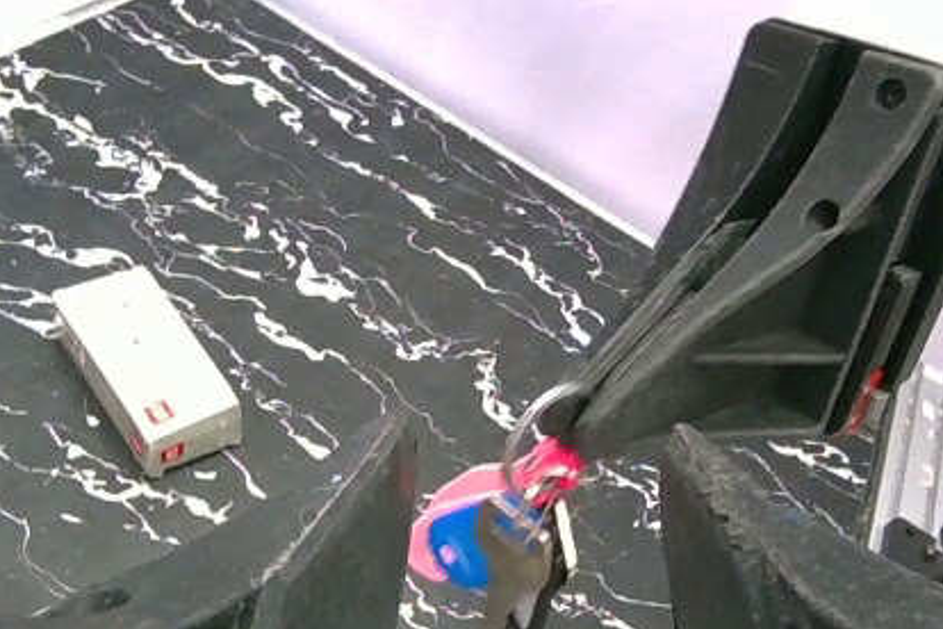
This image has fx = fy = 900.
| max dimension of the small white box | 12 centimeters. |
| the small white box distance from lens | 48 centimeters. |
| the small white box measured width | 6 centimeters. |
